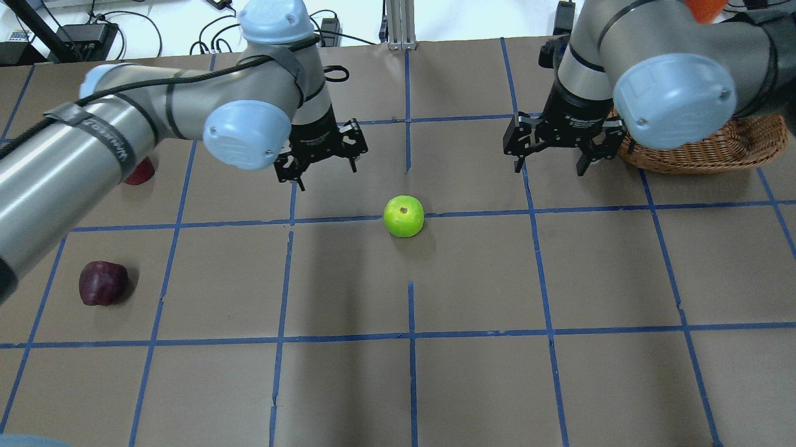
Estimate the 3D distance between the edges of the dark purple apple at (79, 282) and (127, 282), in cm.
7.6
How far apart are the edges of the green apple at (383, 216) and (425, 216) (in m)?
0.079
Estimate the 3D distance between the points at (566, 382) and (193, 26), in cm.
132.8
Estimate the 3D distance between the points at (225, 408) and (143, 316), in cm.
24.9
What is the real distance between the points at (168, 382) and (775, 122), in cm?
125.4
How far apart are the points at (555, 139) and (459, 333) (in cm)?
38.7
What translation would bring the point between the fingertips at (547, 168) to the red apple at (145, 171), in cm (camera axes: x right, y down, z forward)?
-77.7, -3.2, 29.8
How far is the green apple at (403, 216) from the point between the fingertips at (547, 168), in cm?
28.0
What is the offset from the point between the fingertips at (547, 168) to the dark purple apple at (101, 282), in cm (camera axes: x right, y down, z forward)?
-76.5, 19.1, 14.1
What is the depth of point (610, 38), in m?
0.377
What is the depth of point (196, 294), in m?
0.837
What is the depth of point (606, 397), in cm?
72.5
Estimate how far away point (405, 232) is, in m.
0.834
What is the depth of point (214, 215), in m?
0.909
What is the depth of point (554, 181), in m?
0.899
